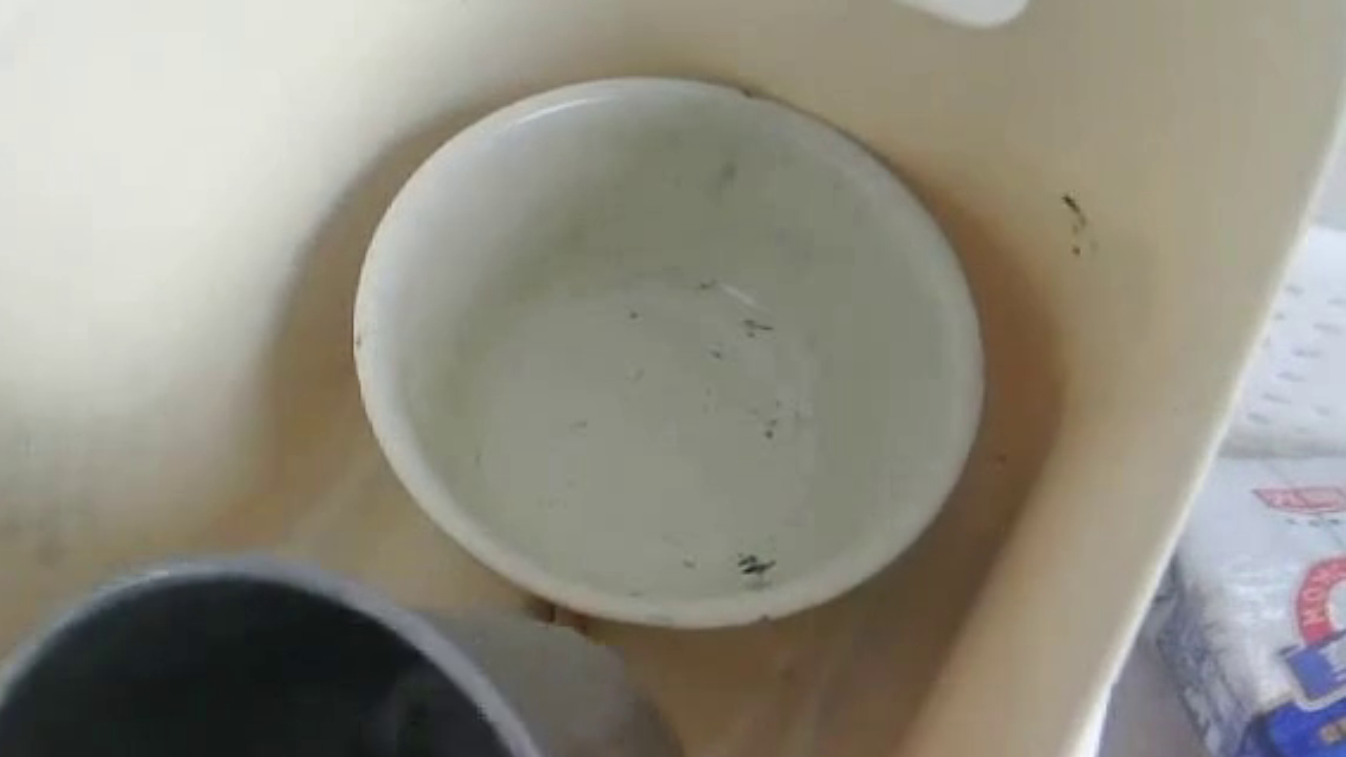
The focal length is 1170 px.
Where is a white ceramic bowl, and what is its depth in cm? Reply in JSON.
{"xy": [670, 345], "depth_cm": 29.1}
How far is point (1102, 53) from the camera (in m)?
0.20
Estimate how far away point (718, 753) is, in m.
0.26
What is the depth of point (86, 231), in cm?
20.4
